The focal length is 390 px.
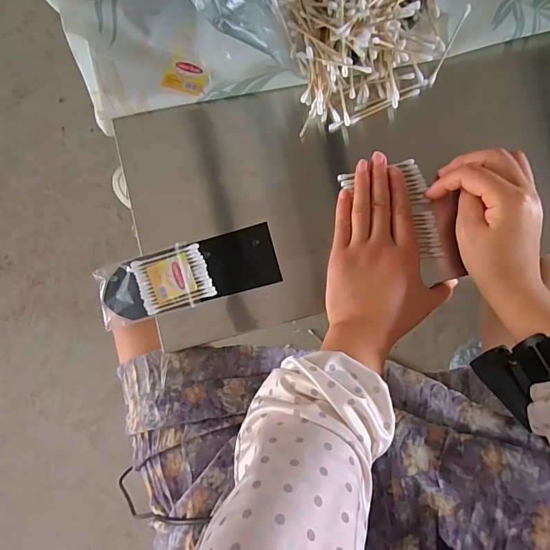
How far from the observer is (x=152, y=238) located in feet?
1.344

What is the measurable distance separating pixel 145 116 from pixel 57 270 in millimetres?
689

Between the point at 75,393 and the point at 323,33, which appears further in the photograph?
the point at 75,393

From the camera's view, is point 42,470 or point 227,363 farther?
point 42,470

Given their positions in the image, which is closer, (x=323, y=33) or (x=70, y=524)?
(x=323, y=33)

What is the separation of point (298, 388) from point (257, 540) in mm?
99

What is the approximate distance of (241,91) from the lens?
15.61 inches

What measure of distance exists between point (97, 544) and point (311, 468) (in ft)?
3.236

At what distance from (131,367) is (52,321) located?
26.45 inches

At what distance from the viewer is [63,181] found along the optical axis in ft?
3.213

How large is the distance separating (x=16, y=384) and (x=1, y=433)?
11.6 cm

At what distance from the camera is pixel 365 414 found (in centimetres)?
24.8

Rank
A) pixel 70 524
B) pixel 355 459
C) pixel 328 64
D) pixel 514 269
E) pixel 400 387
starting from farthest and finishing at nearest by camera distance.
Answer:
pixel 70 524 > pixel 400 387 > pixel 328 64 > pixel 514 269 > pixel 355 459

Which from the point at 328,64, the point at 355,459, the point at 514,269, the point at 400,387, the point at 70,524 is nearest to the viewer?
the point at 355,459

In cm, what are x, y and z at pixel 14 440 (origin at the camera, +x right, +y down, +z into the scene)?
(-62.2, 39.4, 94.0)

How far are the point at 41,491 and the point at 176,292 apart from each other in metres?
0.838

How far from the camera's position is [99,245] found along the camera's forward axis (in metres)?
0.971

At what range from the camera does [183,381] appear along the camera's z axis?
399mm

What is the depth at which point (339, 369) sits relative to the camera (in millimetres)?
269

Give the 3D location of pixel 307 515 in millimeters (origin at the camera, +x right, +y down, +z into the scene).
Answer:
(16, 116, 191)

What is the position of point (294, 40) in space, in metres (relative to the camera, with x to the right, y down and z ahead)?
(0.018, -0.217, 0.365)

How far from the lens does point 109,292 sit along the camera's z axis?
16.10 inches

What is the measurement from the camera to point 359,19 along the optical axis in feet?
1.127
